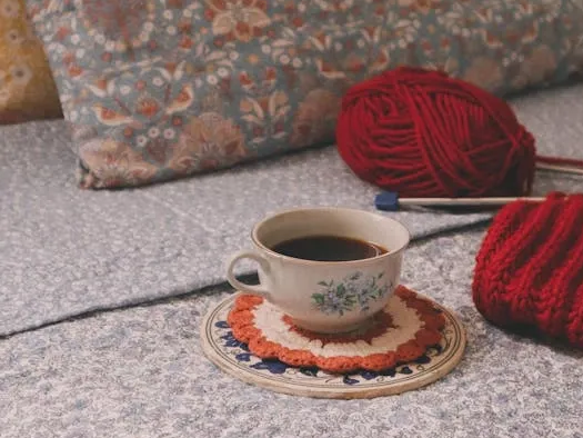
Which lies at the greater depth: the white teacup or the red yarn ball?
The red yarn ball

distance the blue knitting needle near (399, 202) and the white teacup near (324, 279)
28.8 cm

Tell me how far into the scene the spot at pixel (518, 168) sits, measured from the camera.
106.9 cm

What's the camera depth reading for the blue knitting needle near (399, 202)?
105.2 cm

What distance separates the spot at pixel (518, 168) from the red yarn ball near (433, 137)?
7.1 cm

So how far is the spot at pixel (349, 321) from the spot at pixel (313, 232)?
6.4 cm

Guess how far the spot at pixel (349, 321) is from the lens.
79.3 cm

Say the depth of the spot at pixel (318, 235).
82.9 cm

